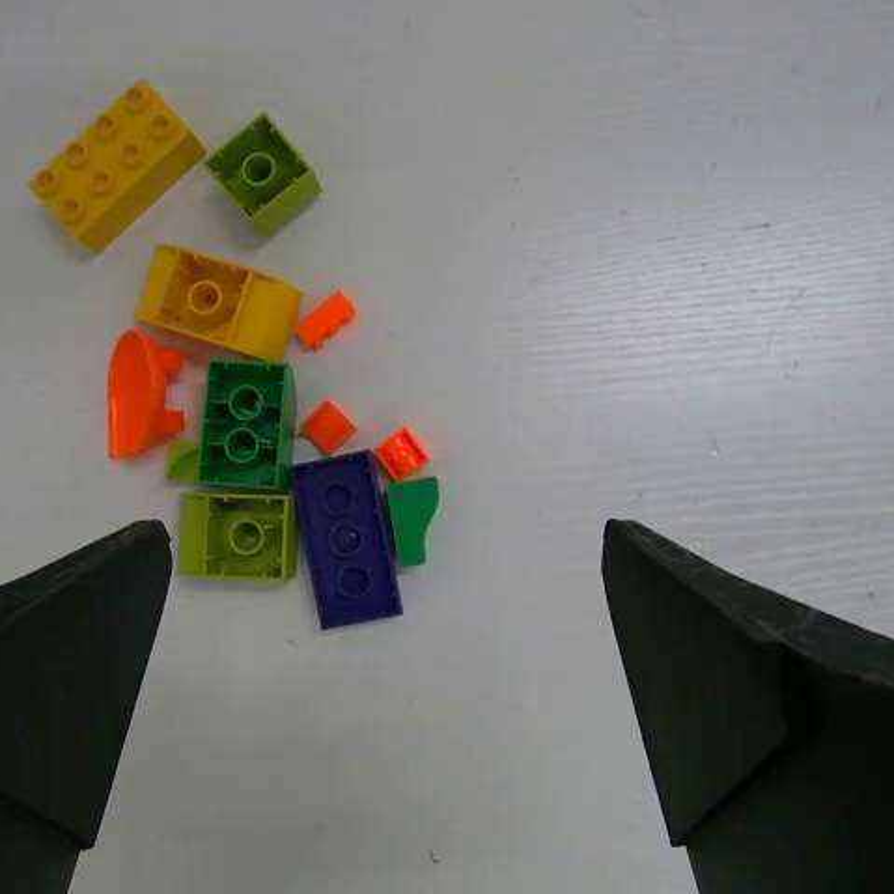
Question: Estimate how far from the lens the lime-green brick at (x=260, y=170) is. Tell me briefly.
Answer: It's roughly 0.291 m from the lens.

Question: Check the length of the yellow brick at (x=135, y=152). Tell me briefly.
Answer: I make the yellow brick at (x=135, y=152) about 0.063 m.

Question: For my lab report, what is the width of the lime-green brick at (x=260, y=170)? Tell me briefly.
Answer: Just about 0.032 m.

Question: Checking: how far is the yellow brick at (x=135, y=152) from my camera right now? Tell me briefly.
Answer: Approximately 0.290 m.

